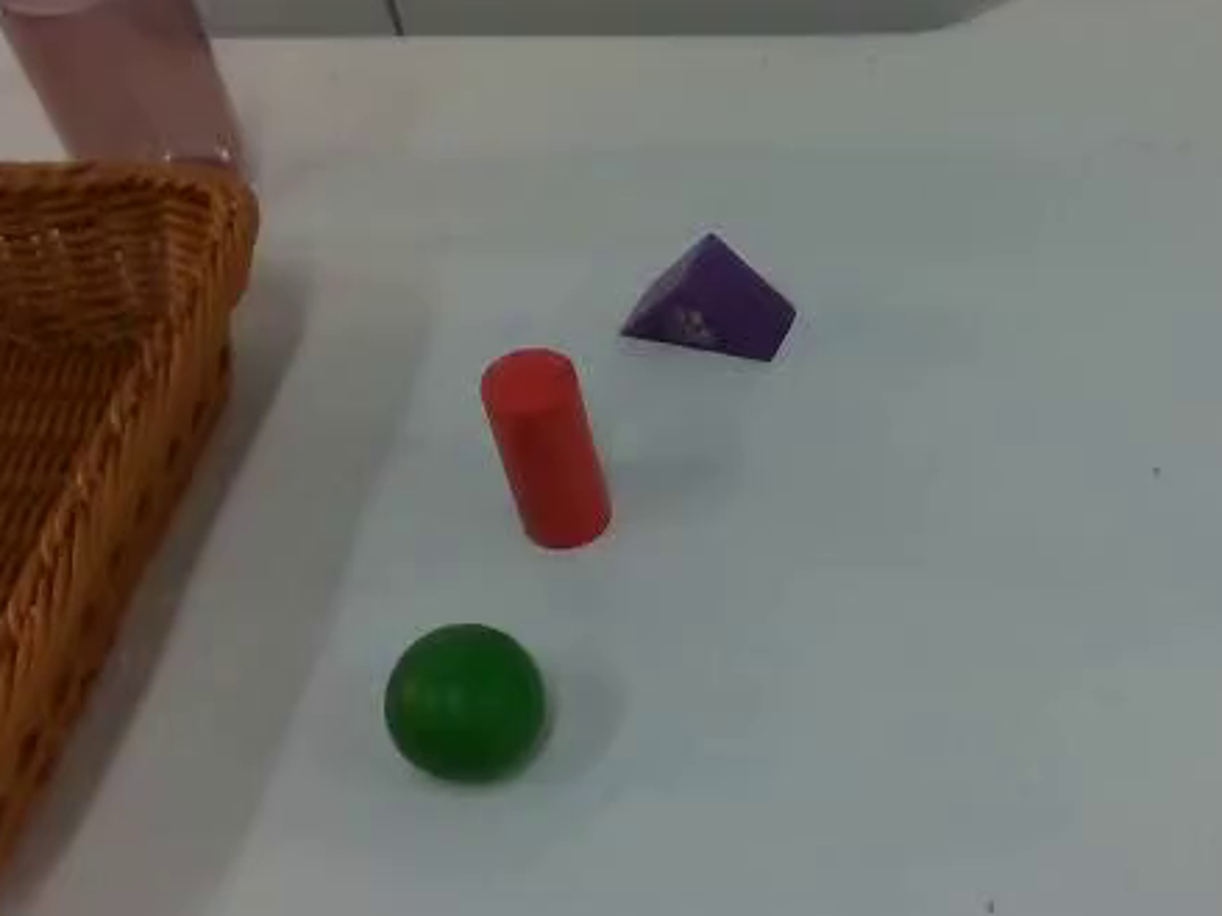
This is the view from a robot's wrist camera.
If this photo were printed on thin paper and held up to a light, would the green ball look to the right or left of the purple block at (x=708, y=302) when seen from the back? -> right
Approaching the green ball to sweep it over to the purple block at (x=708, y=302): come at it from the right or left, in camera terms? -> left
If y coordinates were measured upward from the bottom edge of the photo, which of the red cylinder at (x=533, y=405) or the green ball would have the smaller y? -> the green ball
